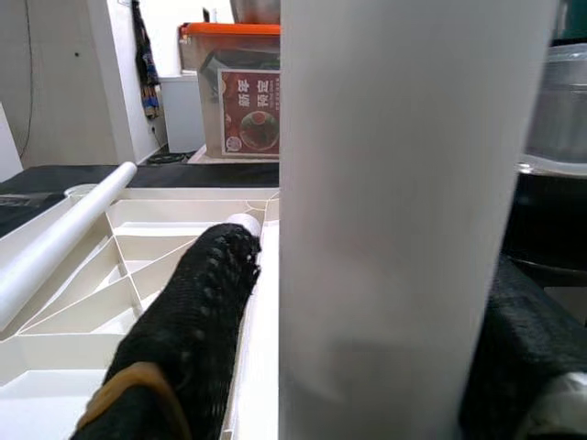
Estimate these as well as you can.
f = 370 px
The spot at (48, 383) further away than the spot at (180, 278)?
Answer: Yes
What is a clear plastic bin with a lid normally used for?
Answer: Storing things
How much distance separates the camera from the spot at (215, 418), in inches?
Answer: 2.7 inches
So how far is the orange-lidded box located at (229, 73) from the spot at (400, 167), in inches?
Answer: 33.0 inches
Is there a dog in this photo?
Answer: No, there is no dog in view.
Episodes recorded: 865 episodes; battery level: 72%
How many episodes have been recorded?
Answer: 865 episodes have been recorded.
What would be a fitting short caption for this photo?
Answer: Robot gripper among white plastic parts
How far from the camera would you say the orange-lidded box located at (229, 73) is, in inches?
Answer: 32.2 inches
